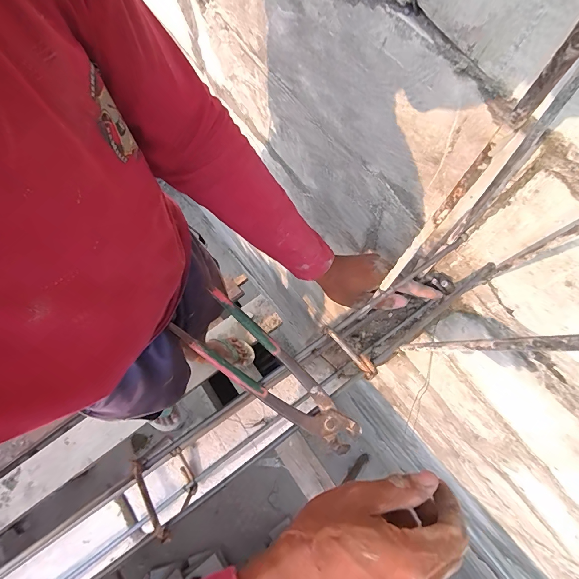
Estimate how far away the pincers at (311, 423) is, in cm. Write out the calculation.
Endpoints: (218, 302), (358, 426)
Real span ~ 18.8 cm
Apparent span = sqrt((358 - 218)**2 + (426 - 302)**2) = 187 px
Focal length ~ 340 px
Depth = focal length * real span / apparent span = 340 * 18.8 / 187 = 34.2 cm
